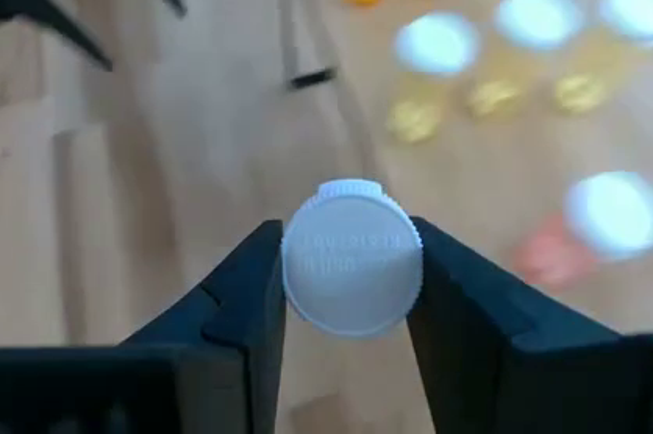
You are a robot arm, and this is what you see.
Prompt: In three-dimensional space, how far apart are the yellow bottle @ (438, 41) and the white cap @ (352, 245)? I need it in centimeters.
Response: Around 12.5 cm

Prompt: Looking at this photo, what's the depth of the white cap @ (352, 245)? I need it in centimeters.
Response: Around 8.9 cm

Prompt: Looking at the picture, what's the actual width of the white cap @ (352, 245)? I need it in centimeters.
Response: Around 2.4 cm

